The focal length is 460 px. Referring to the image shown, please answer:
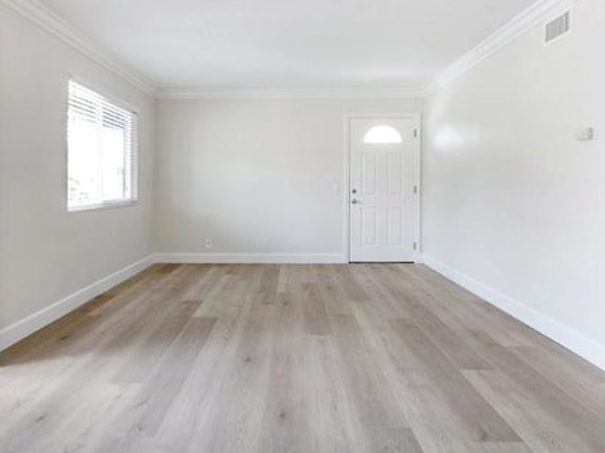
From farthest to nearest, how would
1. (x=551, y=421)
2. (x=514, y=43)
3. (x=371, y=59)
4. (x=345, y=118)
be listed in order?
(x=345, y=118) > (x=371, y=59) > (x=514, y=43) > (x=551, y=421)

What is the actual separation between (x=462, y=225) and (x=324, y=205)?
2273 millimetres

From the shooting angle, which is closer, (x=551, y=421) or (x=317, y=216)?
(x=551, y=421)

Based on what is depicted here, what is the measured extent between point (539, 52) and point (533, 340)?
2309 millimetres

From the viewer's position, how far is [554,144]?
3379mm

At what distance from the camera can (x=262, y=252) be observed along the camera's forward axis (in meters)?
7.04

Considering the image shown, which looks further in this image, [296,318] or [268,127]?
[268,127]

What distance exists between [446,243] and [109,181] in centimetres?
426

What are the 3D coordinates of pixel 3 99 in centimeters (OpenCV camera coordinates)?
(-214, -92, 336)

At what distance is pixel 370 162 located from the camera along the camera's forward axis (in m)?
6.87

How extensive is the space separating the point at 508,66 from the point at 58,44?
4083mm

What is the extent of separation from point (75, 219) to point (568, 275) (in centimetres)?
435

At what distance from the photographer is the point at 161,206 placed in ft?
23.1

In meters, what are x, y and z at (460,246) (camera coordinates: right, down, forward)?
(1.92, 0.23, 5.44)

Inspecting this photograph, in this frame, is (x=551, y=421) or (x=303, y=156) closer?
(x=551, y=421)

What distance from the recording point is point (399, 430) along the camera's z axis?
2.23 m

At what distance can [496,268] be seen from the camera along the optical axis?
4453 mm

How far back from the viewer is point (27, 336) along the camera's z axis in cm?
372

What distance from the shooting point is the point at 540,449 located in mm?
2053

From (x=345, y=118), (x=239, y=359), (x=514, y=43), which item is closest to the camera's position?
(x=239, y=359)

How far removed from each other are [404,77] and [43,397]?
17.1 feet

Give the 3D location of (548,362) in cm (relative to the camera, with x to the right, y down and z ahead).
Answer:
(166, 91, 304)

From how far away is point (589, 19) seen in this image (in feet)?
9.56
